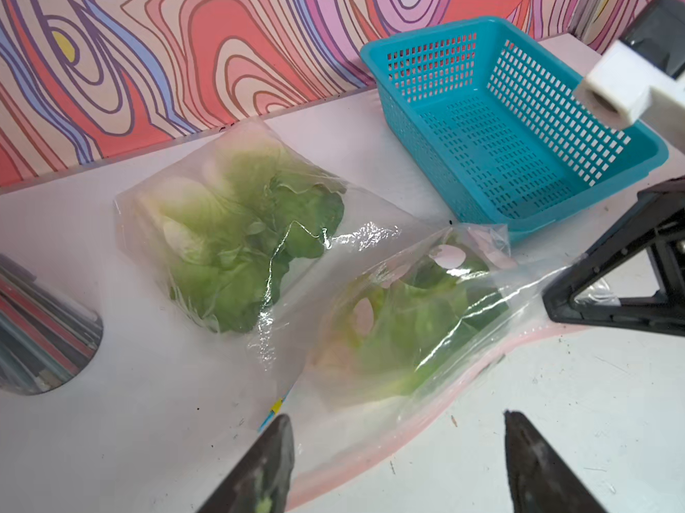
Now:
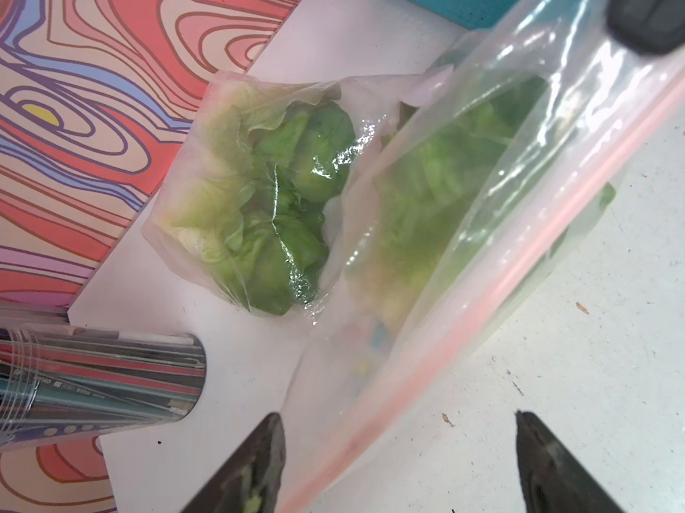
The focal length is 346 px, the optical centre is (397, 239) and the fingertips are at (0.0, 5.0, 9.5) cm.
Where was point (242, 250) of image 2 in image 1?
[227, 266]
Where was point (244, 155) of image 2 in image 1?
[263, 197]
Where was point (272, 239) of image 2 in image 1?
[247, 268]
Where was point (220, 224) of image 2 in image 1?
[215, 236]
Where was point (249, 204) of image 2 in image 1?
[253, 236]
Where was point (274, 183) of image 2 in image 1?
[272, 228]
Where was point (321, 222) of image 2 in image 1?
[285, 271]
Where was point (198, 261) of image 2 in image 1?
[170, 254]
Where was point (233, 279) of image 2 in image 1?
[201, 285]
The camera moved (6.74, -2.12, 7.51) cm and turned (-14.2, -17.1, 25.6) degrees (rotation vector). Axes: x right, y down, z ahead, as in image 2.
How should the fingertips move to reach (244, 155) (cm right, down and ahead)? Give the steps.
Same point in image 1: (263, 197)
Lens distortion: small
With the camera's turn undone = (263, 197) rotated by (14.2, 17.1, -25.6) degrees = (343, 154)
Shift in x = 343 - 244 = 99 px
Pixels from centre = 343 - 397 = -54 px
Depth = (focal length × move right - pixels from centre × move ahead) / shift = (346 × 6.74 - (-54) × 7.51) / 99 = (2332.04 - (-405.54)) / 99 = 2737.58 / 99 = 27.7 cm
Right of the camera ≈ -12.3 cm
Down from the camera ≈ -6.3 cm
From the fingertips = (right, down, depth) - fingertips = (-12.3, -6.3, 27.7) - (0.0, 5.0, 9.5) = (-12.3, -11.3, 18.2) cm
Would the fingertips close on that exact spot? no
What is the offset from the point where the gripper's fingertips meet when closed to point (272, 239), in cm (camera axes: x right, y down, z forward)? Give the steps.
Same point in image 1: (247, 268)
Lens distortion: small
With the camera's turn undone = (247, 268) rotated by (14.2, 17.1, -25.6) degrees = (363, 220)
Shift in x = 363 - 272 = 91 px
Pixels from centre = 363 - 397 = -34 px
Depth = (focal length × move right - pixels from centre × move ahead) / shift = (346 × 6.74 - (-34) × 7.51) / 91 = (2332.04 - (-255.34)) / 91 = 2587.38 / 91 = 28.4 cm
Right of the camera = (x - centre x) × depth / focal length = (272 - 397) × 28.4 / 346 = -10.3 cm
Down from the camera = (y - centre y) × depth / focal length = (239 - 239) × 28.4 / 346 = 0.0 cm
From the fingertips = (right, down, depth) - fingertips = (-10.3, 0.0, 28.4) - (0.0, 5.0, 9.5) = (-10.3, -5.0, 18.9) cm
Would the fingertips close on that exact spot? no
